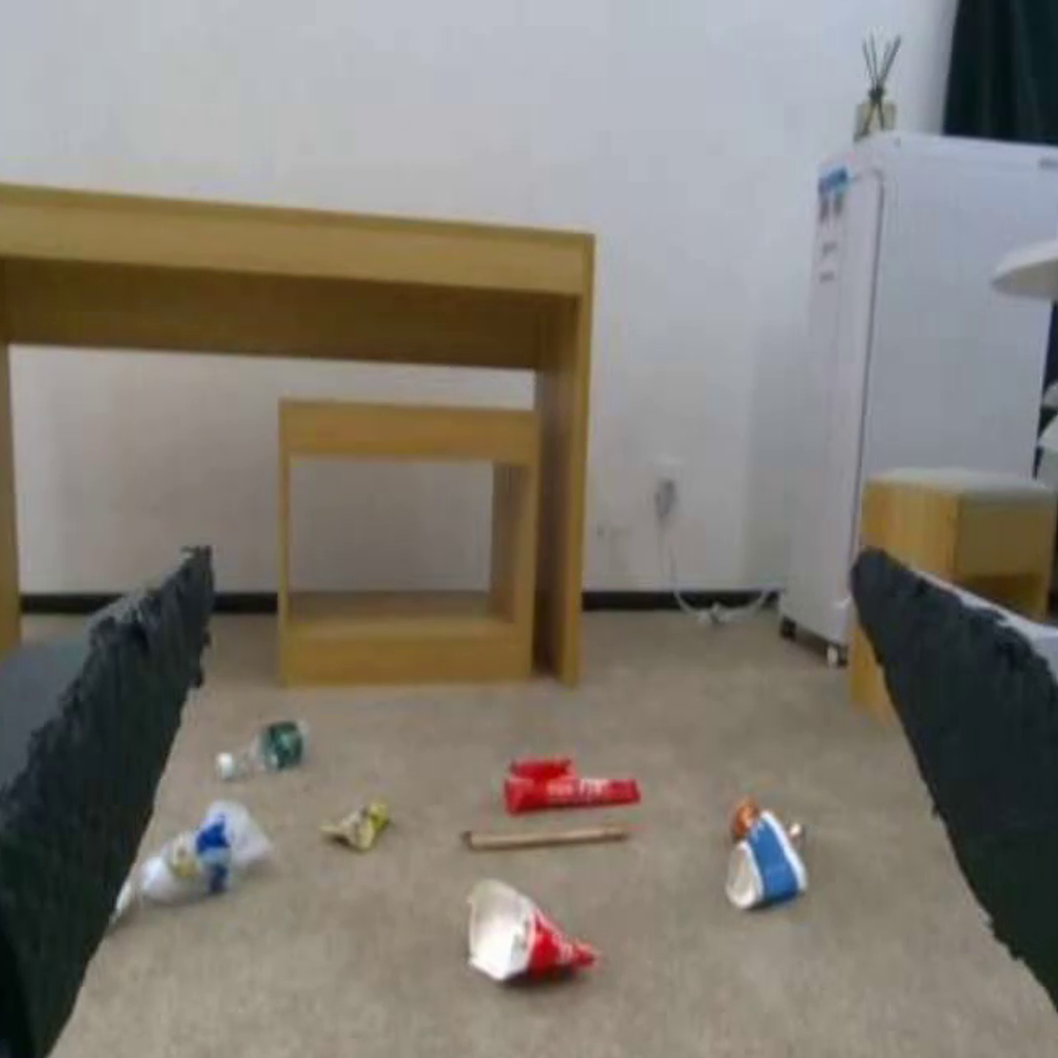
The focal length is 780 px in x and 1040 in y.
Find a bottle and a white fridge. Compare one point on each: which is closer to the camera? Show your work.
Bottle: pixel (279, 748), depth ~ 136.9 cm
White fridge: pixel (924, 359), depth ~ 200.3 cm
Comparison: 136.9 < 200.3
Closer to the camera: bottle
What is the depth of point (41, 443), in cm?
216.3
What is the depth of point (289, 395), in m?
2.279
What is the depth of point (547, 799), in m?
1.271
